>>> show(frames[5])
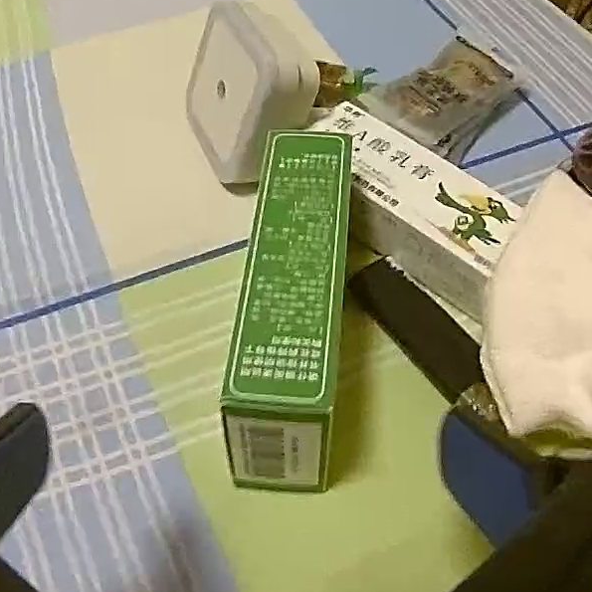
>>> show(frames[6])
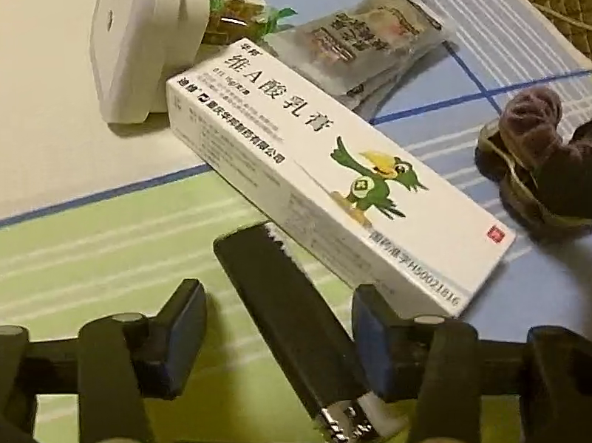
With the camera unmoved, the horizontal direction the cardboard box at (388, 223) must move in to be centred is left.
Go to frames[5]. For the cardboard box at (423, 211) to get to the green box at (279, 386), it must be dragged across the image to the left.
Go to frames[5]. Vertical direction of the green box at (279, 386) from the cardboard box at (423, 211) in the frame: down
